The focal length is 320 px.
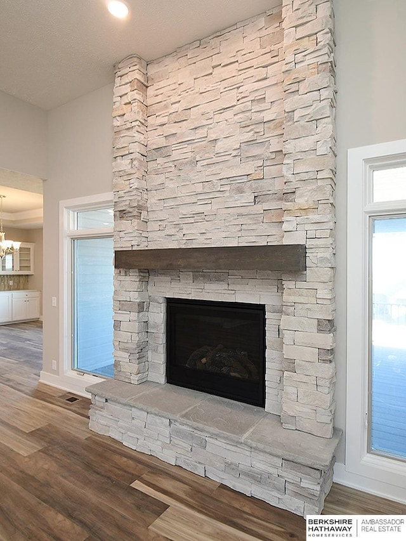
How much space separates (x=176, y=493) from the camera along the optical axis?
2.15 meters

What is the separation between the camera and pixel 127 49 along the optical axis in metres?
3.01

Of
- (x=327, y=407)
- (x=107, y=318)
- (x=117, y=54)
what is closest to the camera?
(x=327, y=407)

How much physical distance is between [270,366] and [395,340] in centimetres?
90

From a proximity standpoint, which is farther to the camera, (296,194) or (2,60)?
(2,60)

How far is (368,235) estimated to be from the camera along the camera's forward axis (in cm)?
223

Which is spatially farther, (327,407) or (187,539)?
(327,407)

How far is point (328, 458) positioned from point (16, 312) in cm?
916

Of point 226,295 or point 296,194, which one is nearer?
point 296,194

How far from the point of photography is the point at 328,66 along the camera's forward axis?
215 centimetres

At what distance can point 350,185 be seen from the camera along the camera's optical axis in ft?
7.32

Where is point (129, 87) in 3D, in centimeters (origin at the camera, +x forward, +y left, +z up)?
(312, 71, 176)

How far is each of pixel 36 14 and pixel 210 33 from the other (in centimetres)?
141

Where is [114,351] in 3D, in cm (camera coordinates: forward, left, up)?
(325, 89, -81)

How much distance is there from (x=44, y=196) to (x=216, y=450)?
367 cm

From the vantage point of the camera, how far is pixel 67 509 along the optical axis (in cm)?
200

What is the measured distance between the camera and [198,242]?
9.48ft

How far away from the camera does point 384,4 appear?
7.02ft

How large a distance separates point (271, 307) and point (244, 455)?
1.06m

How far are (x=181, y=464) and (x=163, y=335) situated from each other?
3.71ft

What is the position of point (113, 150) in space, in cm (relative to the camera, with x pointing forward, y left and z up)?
(330, 90, 122)

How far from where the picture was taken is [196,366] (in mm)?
3033

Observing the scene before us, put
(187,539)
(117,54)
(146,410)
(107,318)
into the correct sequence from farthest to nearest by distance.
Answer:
1. (107,318)
2. (117,54)
3. (146,410)
4. (187,539)
